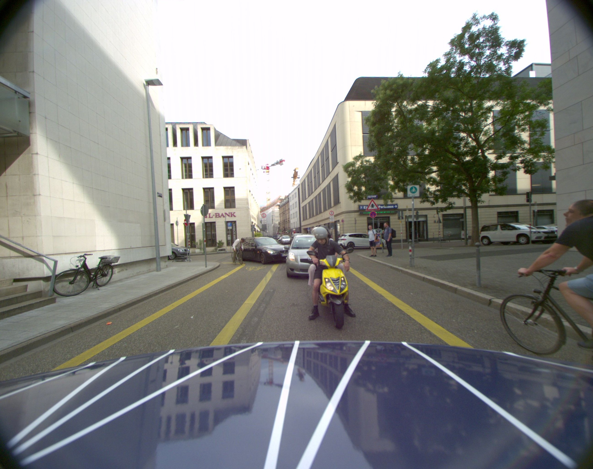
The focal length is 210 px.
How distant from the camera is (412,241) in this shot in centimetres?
2472

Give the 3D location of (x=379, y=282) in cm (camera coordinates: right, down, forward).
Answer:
(270, 152, 690)

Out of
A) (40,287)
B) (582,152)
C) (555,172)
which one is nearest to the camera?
(40,287)

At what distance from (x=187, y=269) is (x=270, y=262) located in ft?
13.9

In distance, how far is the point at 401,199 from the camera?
26219 mm

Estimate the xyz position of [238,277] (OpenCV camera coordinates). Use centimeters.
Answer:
(-246, 168, 860)

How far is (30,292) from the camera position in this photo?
16.9ft

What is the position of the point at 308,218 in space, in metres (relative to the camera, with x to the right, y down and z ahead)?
(2.85, -4.91, 55.19)

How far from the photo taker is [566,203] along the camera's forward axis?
8.49 meters

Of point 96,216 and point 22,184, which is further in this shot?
point 96,216

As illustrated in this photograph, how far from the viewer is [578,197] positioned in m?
8.16

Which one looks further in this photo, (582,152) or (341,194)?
(341,194)

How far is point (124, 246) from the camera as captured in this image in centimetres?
786

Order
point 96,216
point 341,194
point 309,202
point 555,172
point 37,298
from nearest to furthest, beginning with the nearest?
point 37,298 → point 96,216 → point 555,172 → point 341,194 → point 309,202

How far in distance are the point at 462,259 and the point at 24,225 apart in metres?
14.5

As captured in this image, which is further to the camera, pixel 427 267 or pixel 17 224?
pixel 427 267

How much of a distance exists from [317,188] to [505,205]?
2894cm

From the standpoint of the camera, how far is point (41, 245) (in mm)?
5164

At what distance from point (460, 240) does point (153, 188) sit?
108ft

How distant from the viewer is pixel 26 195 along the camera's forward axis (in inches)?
199

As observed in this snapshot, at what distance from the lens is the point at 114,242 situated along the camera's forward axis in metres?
7.38

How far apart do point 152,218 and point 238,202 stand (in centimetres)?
1569

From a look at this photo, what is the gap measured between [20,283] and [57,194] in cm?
236
